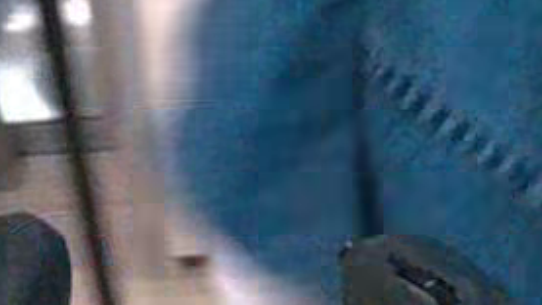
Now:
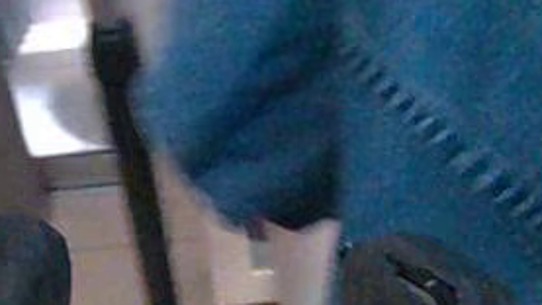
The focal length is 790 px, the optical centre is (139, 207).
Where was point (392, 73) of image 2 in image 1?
moved
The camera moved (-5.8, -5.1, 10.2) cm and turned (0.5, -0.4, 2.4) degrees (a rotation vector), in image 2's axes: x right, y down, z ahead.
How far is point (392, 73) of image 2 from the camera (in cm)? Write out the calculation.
Same point in image 1: it moved, so can't triangulate
Depth ≈ 27.3 cm
